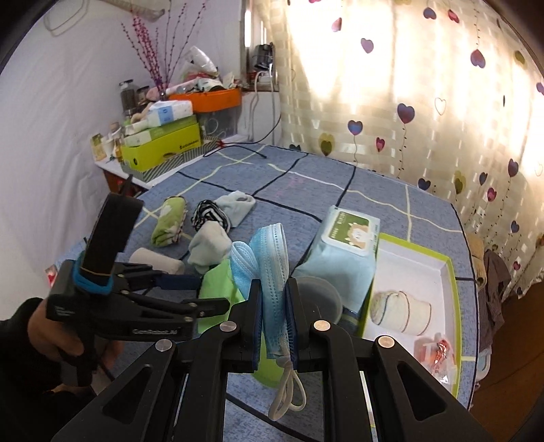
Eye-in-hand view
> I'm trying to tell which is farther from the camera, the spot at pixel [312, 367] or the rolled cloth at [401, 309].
rolled cloth at [401, 309]
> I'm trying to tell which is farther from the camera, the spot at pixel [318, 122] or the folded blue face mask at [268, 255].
spot at pixel [318, 122]
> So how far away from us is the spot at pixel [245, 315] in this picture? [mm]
88
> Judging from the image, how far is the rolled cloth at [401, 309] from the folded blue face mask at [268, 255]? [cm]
18.8
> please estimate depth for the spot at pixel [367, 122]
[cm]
51.9
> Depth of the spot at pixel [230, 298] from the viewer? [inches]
8.7
